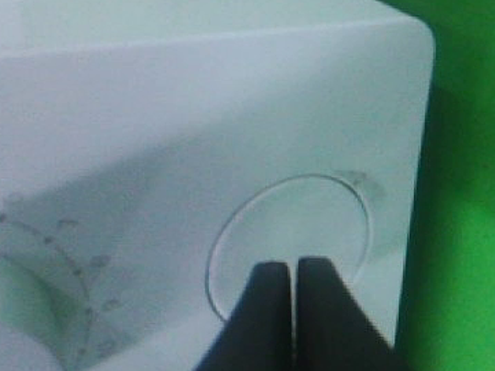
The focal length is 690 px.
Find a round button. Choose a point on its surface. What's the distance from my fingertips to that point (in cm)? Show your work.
Where the fingertips would meet: pixel (278, 310), depth ≈ 12.0 cm
Round button: pixel (312, 219), depth ≈ 13.0 cm
Forward = object depth - fingertip depth = 13.0 - 12.0 = 1.0 cm
Right of the fingertips ≈ 0.6 cm
Down from the fingertips ≈ -1.5 cm
Straight-line distance = √(forward² + right² + down²) = √(1.0² + 0.6² + (-1.5)²) = 1.9 cm
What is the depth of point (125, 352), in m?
0.123
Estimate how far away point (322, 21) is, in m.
0.120
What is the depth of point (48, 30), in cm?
10.6
